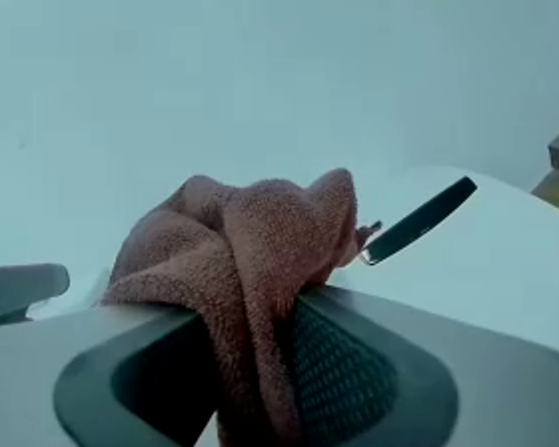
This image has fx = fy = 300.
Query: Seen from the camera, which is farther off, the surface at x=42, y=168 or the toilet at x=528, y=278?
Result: surface at x=42, y=168
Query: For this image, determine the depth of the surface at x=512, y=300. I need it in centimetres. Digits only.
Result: 42.5
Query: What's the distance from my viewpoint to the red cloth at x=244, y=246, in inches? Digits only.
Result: 3.9
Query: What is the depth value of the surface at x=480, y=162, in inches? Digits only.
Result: 34.6
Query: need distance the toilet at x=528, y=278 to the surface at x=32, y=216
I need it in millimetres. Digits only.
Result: 1033
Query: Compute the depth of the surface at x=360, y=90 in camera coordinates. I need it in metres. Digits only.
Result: 0.693
